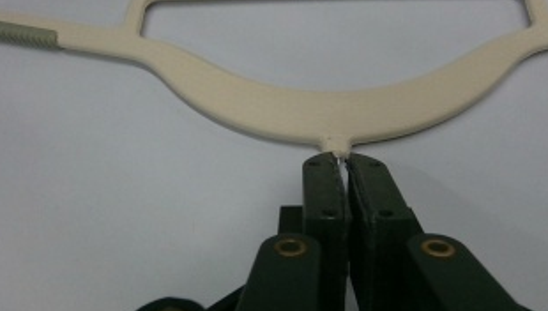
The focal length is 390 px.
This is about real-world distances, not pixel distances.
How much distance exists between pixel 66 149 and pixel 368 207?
0.340 ft

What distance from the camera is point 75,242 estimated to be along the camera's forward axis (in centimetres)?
11.5

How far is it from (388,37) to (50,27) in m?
0.13

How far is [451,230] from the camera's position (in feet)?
0.33

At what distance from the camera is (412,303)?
0.07m

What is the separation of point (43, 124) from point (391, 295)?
125 millimetres

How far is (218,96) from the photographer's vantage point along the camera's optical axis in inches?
5.09

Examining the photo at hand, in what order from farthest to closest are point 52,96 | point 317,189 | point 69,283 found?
point 52,96, point 69,283, point 317,189

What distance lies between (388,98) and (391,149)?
1.7 cm

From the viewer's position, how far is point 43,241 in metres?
0.12

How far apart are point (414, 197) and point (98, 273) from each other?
9.2 cm

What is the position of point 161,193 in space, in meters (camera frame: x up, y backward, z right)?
(-0.012, -0.119, -0.033)

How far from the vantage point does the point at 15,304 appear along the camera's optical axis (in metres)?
0.11

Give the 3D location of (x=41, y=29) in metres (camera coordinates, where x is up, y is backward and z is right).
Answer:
(0.047, -0.151, -0.086)

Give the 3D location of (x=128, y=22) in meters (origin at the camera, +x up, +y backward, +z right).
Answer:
(0.051, -0.152, -0.055)

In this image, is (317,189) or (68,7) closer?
(317,189)

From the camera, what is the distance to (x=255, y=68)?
0.14 metres

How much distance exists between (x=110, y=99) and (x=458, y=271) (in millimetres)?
123

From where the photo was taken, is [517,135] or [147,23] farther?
[147,23]

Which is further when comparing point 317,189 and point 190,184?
point 190,184

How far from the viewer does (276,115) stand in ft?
0.40

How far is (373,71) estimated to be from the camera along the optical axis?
13.0cm

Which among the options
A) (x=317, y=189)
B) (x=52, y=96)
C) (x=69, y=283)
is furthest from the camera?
(x=52, y=96)
